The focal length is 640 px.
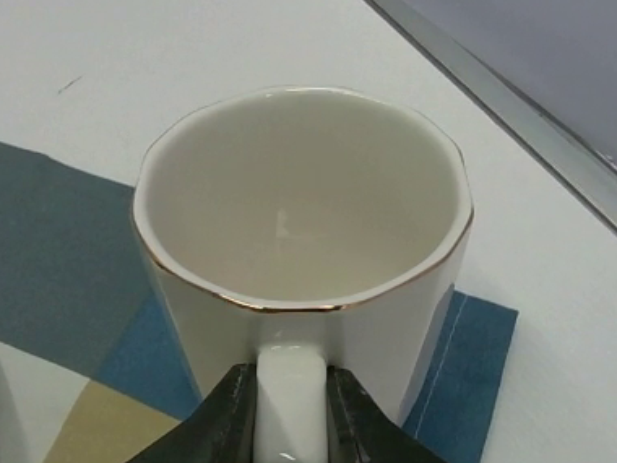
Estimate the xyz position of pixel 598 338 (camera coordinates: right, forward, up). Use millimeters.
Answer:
(122, 268, -45)

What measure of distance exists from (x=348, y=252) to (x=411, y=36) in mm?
257

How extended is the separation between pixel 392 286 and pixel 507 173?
0.683ft

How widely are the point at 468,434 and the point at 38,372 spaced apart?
0.17m

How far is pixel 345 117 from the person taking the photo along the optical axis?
0.18 m

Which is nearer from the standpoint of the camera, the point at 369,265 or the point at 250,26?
the point at 369,265

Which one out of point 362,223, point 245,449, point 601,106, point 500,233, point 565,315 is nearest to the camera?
point 245,449

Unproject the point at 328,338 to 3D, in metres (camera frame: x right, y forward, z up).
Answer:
(0.004, 0.141, -0.024)

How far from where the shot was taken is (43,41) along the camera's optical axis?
384mm

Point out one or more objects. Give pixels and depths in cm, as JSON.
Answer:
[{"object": "cream mug", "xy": [296, 210], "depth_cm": 19.6}]

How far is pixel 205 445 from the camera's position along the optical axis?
0.09 metres

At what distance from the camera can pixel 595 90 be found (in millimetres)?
350

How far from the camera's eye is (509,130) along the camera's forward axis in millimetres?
362

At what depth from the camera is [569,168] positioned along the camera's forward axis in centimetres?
34.1

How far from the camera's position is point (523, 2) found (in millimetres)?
371

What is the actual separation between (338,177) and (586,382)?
14.3cm

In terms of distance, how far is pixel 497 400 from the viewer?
0.811 feet

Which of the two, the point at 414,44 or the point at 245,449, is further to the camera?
the point at 414,44
